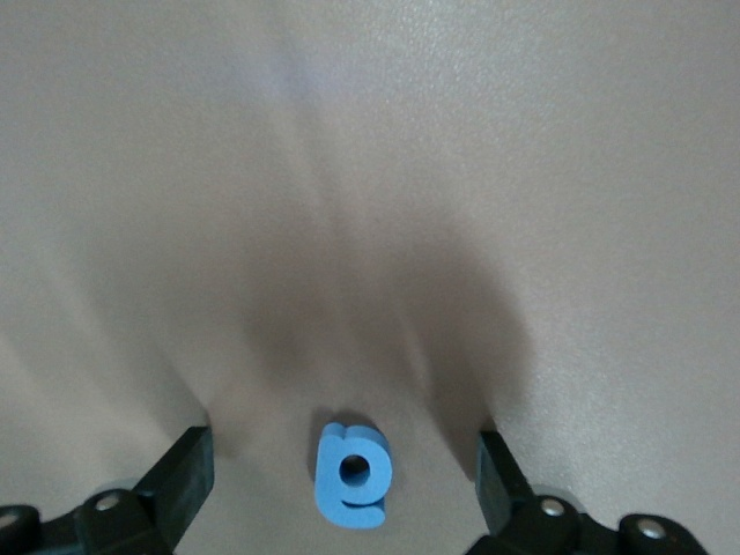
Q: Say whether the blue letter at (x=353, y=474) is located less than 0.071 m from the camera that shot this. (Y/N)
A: N
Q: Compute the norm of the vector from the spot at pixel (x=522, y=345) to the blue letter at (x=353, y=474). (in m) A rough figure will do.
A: approximately 0.07 m
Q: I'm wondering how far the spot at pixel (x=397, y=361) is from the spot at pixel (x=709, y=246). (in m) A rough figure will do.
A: approximately 0.10 m
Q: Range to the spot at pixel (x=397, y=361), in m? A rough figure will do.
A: approximately 0.14 m
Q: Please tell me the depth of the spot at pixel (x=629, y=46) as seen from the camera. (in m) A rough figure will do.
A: approximately 0.12 m
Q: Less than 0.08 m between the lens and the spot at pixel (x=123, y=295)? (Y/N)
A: N
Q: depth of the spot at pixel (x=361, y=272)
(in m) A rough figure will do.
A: approximately 0.13 m
